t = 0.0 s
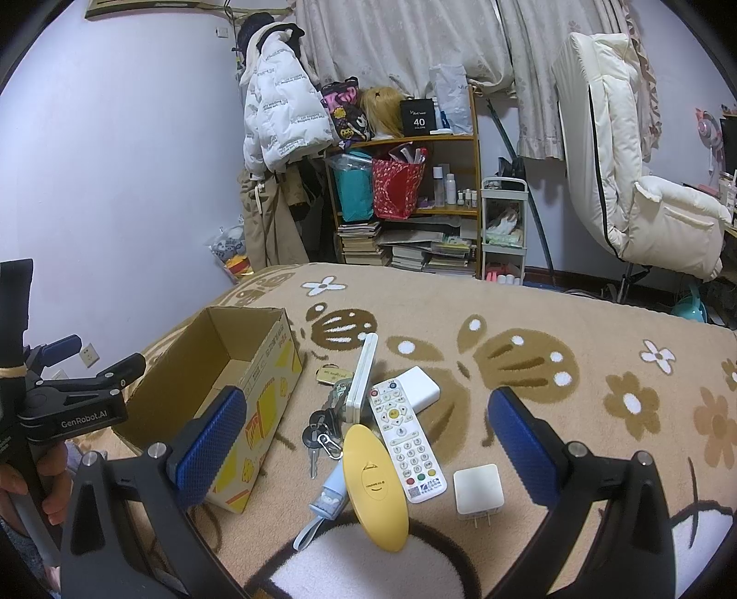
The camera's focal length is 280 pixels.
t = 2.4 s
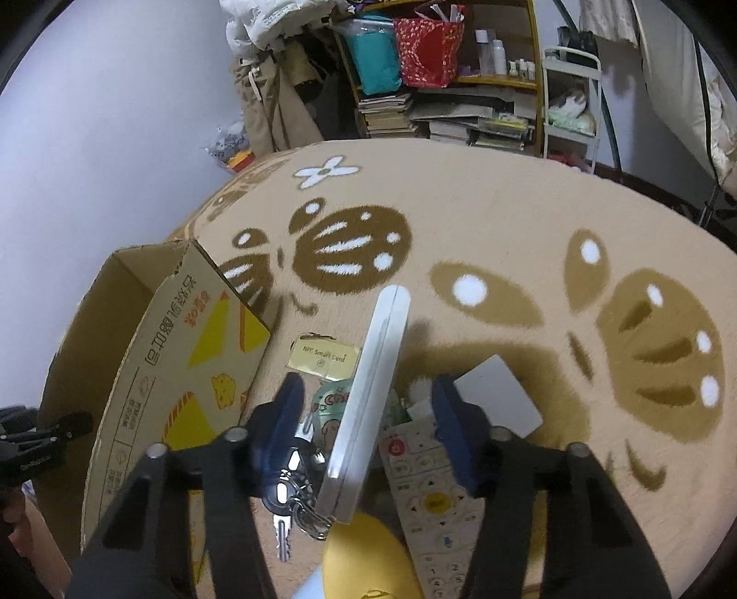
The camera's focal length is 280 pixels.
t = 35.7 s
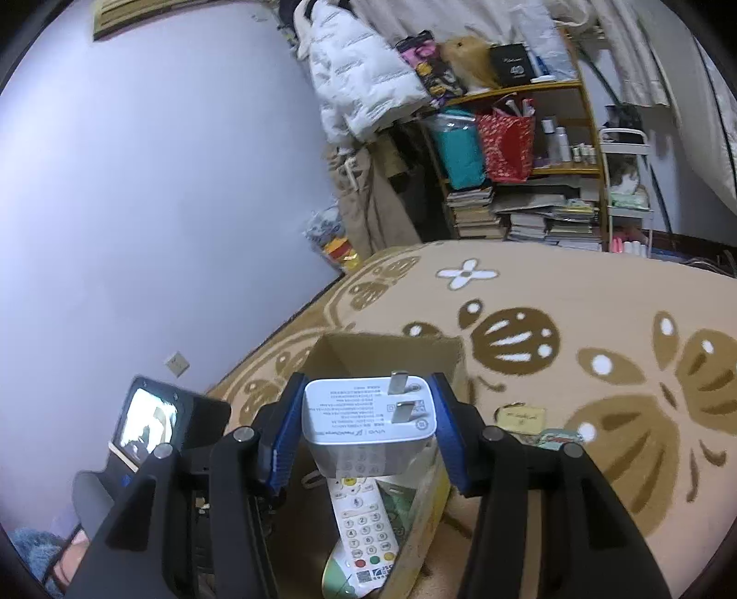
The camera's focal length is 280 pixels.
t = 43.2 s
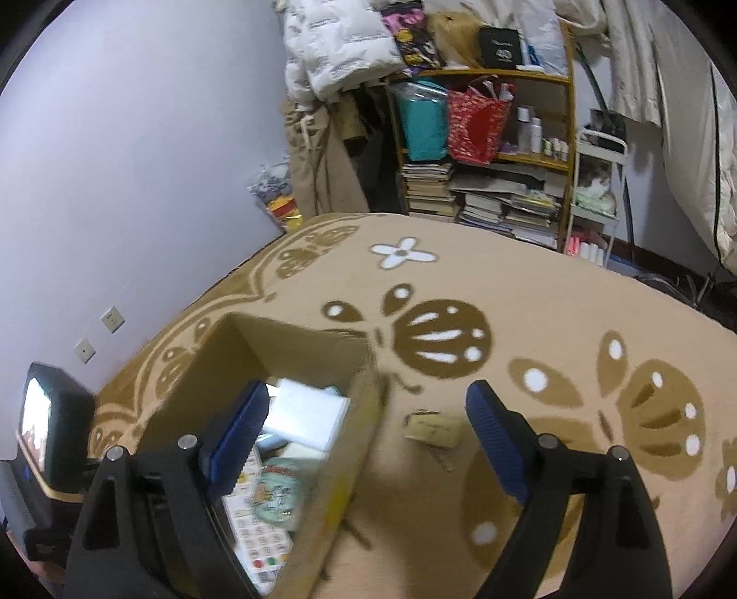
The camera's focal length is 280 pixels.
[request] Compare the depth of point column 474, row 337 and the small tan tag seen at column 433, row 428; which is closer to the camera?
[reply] The small tan tag seen at column 433, row 428.
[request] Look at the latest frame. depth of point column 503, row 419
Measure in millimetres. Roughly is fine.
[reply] 80 mm.
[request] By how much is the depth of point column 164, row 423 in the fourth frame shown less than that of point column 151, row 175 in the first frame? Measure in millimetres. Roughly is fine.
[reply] 768 mm.
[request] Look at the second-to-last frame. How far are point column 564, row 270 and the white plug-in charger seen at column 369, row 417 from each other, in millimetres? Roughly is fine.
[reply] 430 mm.
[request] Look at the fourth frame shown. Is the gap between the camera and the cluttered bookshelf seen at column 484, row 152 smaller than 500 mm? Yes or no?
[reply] No.
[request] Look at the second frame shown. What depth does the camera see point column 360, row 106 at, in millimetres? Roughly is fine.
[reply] 876 mm.
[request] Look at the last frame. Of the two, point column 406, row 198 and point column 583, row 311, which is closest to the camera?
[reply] Point column 583, row 311.
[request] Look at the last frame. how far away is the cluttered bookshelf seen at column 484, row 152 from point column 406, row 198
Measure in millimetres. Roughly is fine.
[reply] 418 mm.
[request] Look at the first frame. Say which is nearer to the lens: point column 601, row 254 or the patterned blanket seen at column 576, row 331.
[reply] The patterned blanket seen at column 576, row 331.
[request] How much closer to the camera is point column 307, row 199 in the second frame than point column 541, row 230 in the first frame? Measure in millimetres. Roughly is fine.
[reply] 851 mm.
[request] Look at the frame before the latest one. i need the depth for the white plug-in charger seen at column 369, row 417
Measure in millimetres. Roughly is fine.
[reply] 97 mm.
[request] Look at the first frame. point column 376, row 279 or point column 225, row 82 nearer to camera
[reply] Point column 376, row 279.
